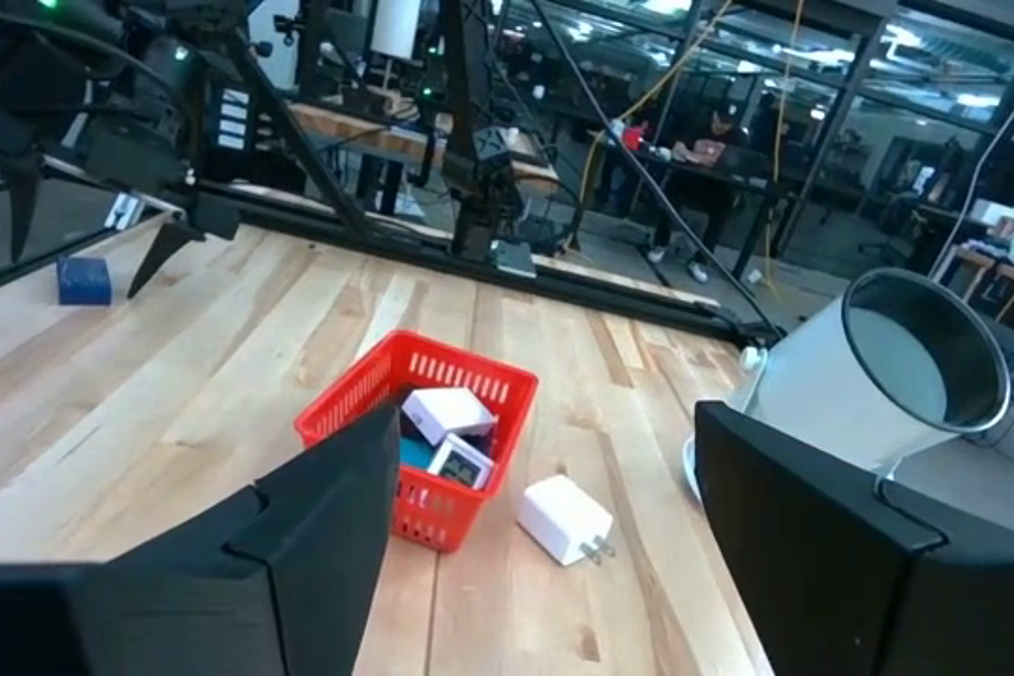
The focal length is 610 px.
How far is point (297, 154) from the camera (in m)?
0.709
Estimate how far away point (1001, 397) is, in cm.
35.4
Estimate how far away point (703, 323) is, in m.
0.802
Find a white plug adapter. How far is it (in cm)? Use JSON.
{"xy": [566, 519], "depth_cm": 35.5}
